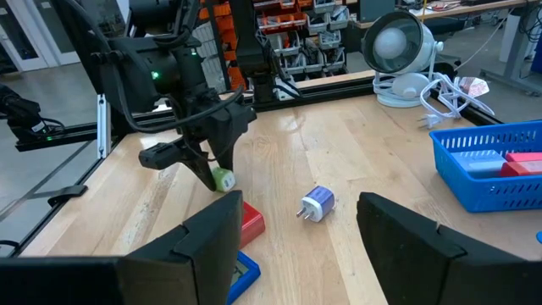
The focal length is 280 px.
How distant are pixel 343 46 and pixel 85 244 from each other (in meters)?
2.234

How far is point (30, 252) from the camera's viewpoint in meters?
0.375

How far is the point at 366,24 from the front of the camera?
2.014 metres

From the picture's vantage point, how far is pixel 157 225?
1.261 ft

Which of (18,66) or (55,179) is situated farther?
(18,66)

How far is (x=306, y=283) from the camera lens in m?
0.278

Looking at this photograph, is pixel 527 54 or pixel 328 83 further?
pixel 527 54

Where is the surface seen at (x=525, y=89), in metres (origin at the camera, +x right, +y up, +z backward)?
(2.116, 0.522, -2.267)

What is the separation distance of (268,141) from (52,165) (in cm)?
274.6

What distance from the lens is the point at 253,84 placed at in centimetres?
65.3

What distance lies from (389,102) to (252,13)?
0.342 metres

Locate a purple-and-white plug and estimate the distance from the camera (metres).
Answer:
(318,203), 0.330 metres

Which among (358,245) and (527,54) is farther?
(527,54)

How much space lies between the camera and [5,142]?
10.314ft

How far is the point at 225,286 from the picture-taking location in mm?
83

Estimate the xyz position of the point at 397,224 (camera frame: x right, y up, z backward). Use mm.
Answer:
(35, -20, -76)

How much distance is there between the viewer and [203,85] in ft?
1.177

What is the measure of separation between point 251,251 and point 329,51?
218.4 centimetres
